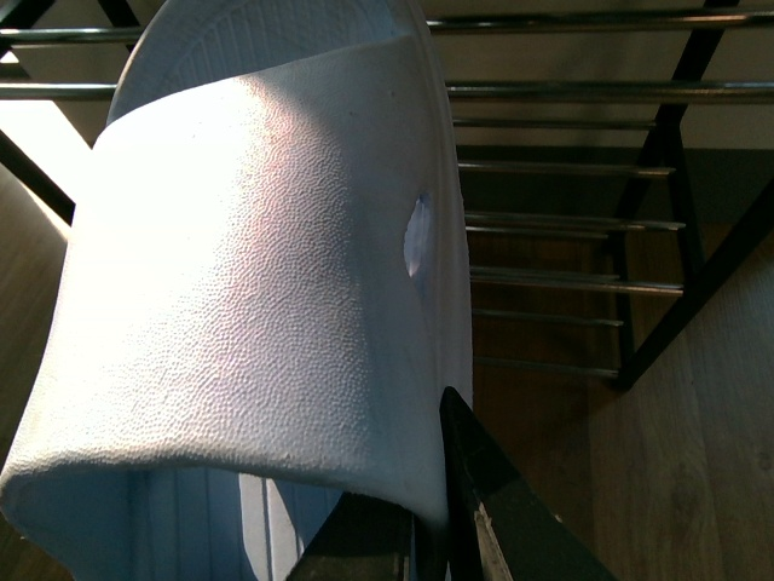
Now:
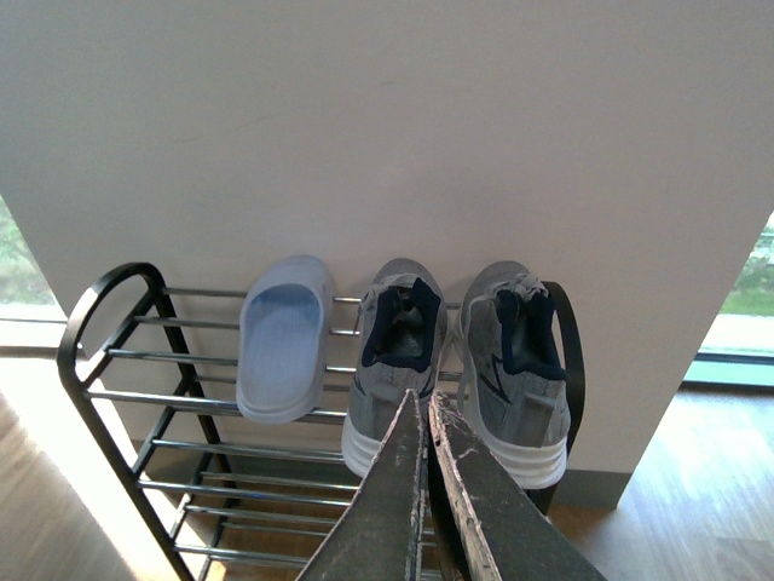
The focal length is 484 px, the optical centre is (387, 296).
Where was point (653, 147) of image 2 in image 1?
out of view
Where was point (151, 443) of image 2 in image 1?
hidden
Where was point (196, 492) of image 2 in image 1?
hidden
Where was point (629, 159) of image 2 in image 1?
out of view
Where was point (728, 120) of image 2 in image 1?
out of view
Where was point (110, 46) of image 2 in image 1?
out of view
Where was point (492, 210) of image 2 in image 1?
out of view
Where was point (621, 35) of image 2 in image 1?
out of view
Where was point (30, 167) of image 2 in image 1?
out of view
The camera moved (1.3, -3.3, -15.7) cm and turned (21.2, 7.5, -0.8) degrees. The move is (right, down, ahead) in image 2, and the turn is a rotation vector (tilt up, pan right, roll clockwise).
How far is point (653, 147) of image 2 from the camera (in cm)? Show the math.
Match in image 1: out of view, so can't triangulate
Depth ≈ 47.1 cm
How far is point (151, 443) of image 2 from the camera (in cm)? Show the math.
Match in image 1: hidden, so can't triangulate
Depth ≈ 63.0 cm
